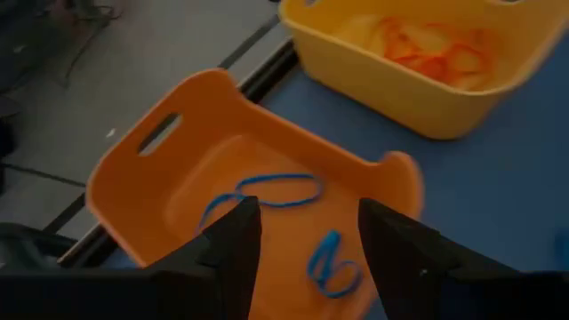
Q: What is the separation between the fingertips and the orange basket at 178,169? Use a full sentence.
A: The gap from the gripper tips to the orange basket at 178,169 is around 198 mm.
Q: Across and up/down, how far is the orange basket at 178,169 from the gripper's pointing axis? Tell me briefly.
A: Go 113 mm to the left and 43 mm down.
